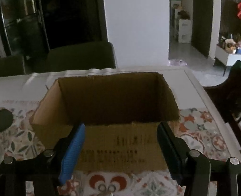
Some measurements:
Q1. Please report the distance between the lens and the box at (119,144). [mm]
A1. about 213 mm

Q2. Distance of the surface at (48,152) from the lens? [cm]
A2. about 8 cm

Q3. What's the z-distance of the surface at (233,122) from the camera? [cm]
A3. about 47 cm

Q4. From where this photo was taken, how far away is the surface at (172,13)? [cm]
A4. about 314 cm

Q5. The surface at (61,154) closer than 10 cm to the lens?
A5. yep

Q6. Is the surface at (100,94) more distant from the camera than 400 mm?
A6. nope

